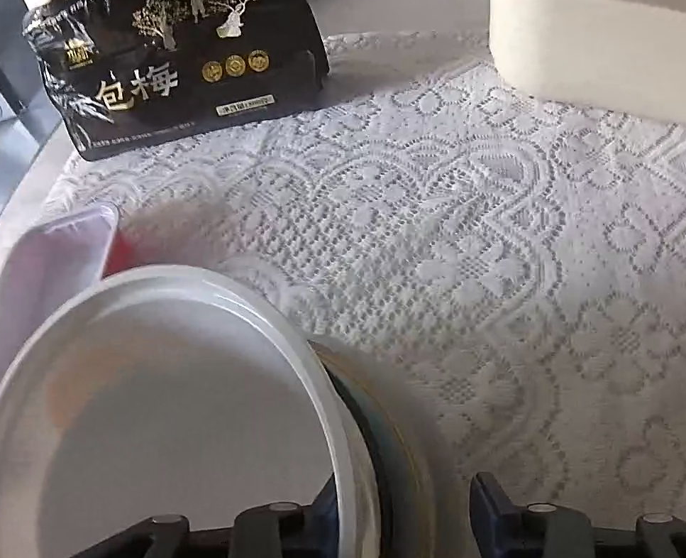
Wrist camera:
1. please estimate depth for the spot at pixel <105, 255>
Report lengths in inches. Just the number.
12.6
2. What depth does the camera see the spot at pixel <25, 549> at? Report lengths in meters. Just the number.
0.142
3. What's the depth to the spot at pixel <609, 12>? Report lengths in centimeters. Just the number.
28.1
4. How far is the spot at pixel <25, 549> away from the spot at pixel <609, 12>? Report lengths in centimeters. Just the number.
41.0
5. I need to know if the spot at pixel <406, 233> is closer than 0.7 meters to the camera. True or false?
true
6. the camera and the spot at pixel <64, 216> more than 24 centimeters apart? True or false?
true
